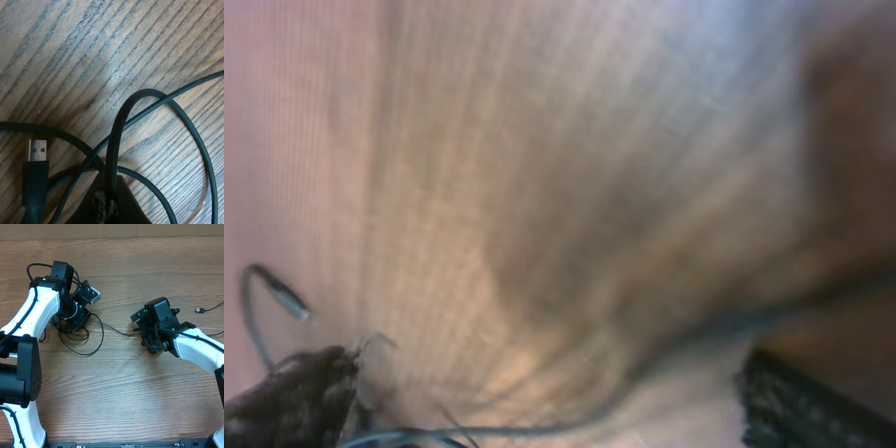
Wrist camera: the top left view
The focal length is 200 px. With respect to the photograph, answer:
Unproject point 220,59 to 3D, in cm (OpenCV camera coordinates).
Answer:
(7.6, -3.7, 14.1)

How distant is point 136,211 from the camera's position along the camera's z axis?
0.198ft

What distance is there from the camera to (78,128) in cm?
13.3

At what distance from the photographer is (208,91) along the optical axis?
143 mm

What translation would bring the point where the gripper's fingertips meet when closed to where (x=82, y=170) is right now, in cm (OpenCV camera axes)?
(-1.9, 0.5, 4.0)

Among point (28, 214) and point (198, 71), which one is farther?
point (198, 71)

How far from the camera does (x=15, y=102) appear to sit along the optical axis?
0.408 feet

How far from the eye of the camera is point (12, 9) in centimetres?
11.6

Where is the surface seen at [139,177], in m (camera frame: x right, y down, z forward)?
(0.019, 0.046, 0.142)

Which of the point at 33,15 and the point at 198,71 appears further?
the point at 198,71

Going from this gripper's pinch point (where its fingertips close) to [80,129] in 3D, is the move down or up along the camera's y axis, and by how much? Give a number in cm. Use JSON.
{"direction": "up", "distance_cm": 2.2}

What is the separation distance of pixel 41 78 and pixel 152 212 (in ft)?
0.411

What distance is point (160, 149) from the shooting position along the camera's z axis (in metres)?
0.145

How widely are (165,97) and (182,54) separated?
0.102 feet

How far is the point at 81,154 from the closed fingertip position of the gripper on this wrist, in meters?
0.046

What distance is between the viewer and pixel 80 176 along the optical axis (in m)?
0.135

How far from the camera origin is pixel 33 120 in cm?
12.8

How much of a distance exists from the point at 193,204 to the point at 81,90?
0.123 m

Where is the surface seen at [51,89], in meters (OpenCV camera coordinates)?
(-0.038, -0.014, 0.127)

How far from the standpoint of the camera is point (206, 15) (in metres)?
0.135

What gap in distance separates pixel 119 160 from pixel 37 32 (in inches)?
3.85

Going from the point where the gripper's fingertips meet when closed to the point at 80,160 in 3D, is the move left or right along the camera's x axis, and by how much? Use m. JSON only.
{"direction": "left", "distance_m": 0.021}

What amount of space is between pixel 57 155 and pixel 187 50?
0.112 meters
